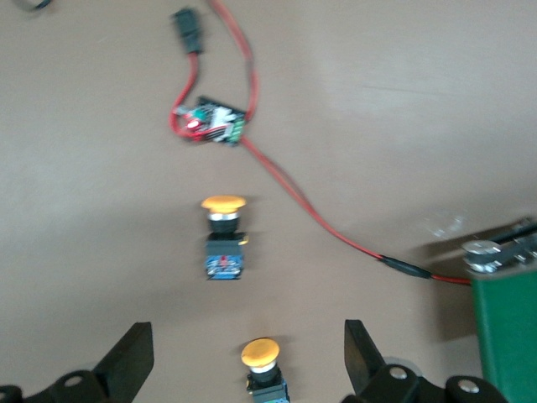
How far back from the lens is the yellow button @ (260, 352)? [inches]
12.9 inches
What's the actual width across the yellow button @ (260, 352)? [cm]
3.7 centimeters
